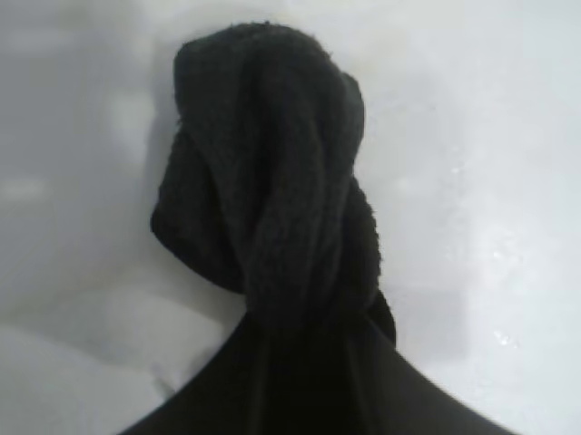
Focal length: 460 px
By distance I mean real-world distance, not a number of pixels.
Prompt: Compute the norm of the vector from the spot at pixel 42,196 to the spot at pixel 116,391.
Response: 5.6cm.

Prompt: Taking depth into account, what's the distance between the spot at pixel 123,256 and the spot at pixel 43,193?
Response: 2.6cm.

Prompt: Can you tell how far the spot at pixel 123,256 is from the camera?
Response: 12.4cm.

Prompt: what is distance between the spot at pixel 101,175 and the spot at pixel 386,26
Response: 8.4cm.

